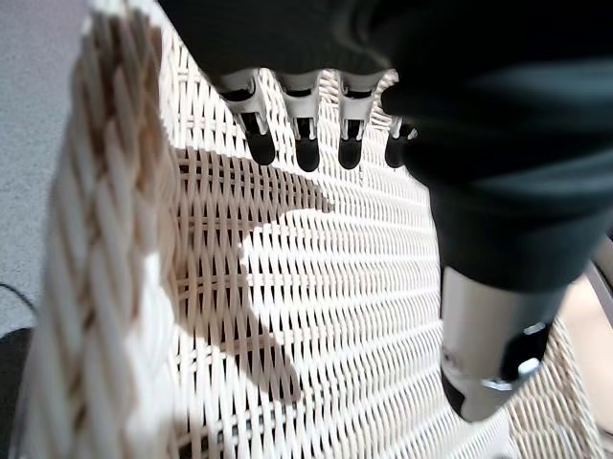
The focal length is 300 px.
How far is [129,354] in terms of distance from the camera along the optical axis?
0.237 feet

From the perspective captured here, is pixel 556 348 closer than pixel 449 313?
No

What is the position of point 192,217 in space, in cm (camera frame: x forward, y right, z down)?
(13.3, -5.4, -1.3)

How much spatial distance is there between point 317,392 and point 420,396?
0.090 meters

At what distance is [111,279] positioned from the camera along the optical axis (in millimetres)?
73

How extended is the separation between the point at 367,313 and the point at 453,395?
0.101 meters

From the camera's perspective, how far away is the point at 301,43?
0.224 feet

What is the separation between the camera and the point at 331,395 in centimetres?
15.1

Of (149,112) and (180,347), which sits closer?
(149,112)

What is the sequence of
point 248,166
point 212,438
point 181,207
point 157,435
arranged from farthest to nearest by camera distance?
1. point 248,166
2. point 181,207
3. point 212,438
4. point 157,435

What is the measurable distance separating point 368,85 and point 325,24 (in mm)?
47

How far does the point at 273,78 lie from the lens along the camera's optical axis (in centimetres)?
20.1

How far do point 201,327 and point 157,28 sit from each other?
0.119 m

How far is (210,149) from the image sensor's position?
0.152 meters

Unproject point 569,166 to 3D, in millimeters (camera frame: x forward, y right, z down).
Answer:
(47, 40, -13)

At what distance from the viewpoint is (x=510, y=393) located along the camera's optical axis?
79 millimetres

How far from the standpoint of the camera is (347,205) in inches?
8.24

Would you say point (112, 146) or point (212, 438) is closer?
point (112, 146)

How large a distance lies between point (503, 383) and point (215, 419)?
0.098m

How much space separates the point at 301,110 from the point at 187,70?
3.08 inches

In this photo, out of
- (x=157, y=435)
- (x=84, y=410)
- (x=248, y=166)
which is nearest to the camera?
(x=84, y=410)

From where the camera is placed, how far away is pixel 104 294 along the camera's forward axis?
7.2 centimetres

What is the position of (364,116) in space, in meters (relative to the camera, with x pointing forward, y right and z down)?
(0.130, 0.022, -0.056)
